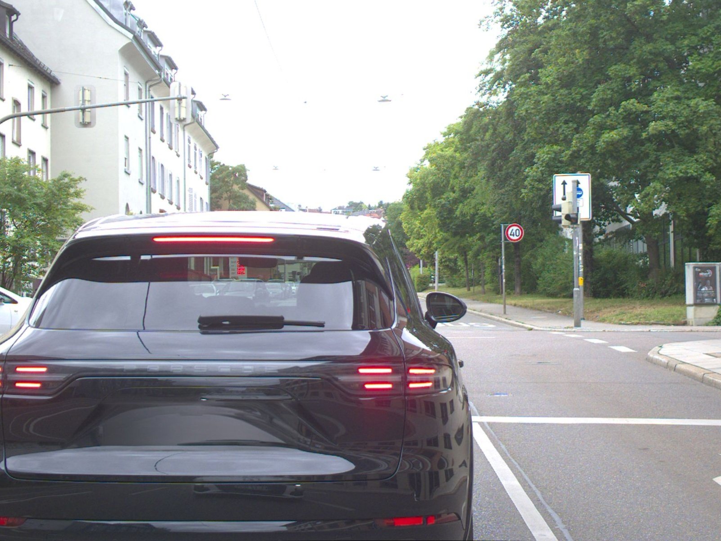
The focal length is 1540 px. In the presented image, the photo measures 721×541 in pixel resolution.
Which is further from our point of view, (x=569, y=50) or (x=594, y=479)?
(x=569, y=50)

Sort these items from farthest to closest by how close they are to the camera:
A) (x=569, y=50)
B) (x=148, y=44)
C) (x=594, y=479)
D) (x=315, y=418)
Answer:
(x=148, y=44)
(x=569, y=50)
(x=594, y=479)
(x=315, y=418)

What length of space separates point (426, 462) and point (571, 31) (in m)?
46.6

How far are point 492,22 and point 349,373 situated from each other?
49.9m

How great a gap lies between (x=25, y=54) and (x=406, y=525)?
2284 inches

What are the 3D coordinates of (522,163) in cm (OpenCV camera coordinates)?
(541, -353, 5139)

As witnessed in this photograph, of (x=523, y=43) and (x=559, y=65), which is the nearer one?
(x=559, y=65)

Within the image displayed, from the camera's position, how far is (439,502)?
5346 millimetres

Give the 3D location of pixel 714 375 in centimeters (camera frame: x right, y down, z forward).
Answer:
(423, 125, 1840)

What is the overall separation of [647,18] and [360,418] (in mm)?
40584

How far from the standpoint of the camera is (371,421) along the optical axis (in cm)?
541

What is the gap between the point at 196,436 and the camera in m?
5.32

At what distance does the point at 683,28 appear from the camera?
141 ft

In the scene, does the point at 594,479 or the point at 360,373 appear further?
the point at 594,479

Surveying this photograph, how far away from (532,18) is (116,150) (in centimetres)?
2285

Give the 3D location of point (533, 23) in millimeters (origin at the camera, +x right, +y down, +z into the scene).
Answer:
(6026, -8556, 53698)

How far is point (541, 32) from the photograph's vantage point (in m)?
53.3

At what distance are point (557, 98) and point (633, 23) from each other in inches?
126

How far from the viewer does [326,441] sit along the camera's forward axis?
5.38 m

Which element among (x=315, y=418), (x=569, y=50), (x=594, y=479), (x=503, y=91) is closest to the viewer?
(x=315, y=418)

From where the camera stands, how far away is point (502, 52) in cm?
6060

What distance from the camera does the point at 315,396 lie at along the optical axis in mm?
5347

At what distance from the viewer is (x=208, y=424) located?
17.3 ft
